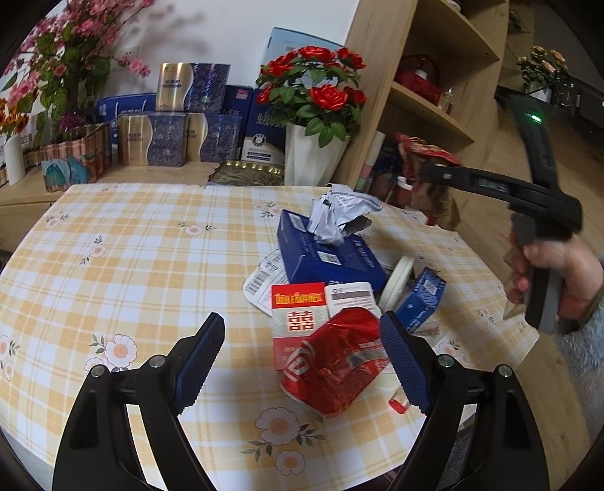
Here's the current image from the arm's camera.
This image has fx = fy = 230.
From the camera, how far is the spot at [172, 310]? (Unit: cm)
~22.9 centimetres

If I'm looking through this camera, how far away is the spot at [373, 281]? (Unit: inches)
~11.4 inches

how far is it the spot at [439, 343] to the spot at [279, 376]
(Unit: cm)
~24.7 centimetres

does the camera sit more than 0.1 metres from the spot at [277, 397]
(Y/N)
Y

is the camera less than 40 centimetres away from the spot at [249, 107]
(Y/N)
N

